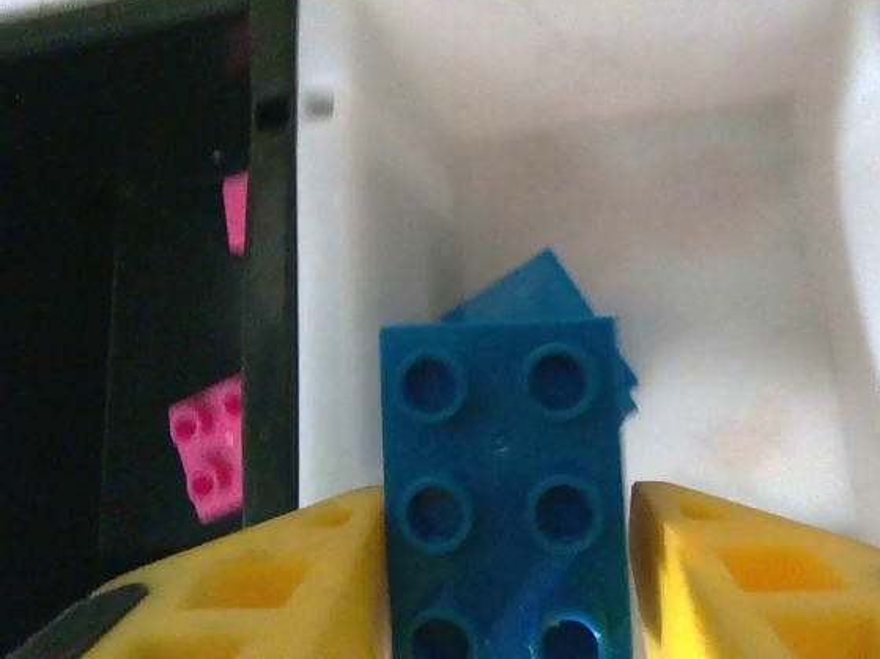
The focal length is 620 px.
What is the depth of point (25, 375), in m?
0.167
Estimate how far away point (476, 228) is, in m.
0.184
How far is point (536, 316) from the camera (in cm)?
14.2
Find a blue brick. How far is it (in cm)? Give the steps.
Position in the image: (501, 438)
Endpoints: (386, 496), (622, 487)
Size in the image = √((622 − 386)² + (496 − 487)²) = 236 px
Actual size ≈ 3.0 cm
Distance from the camera = focal length × actual size / size in the image = 620 × 3.0 / 236 = 7.9 cm
